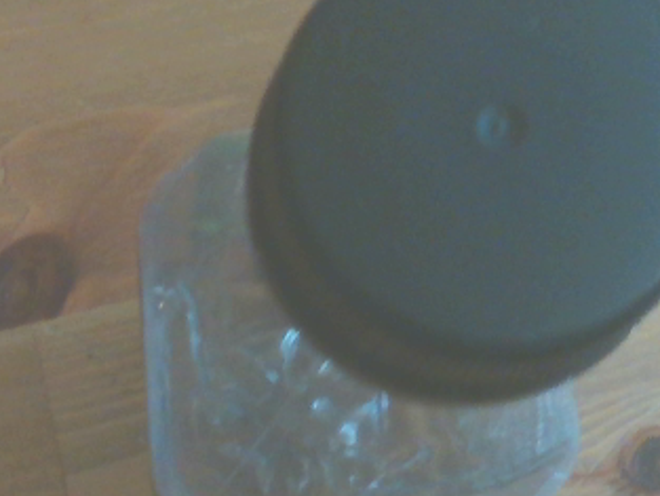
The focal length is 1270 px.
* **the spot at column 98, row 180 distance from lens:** 303mm
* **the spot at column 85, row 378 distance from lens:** 292mm
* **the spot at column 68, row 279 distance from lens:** 297mm
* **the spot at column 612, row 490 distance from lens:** 301mm
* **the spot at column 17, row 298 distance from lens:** 295mm
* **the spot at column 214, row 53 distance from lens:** 314mm
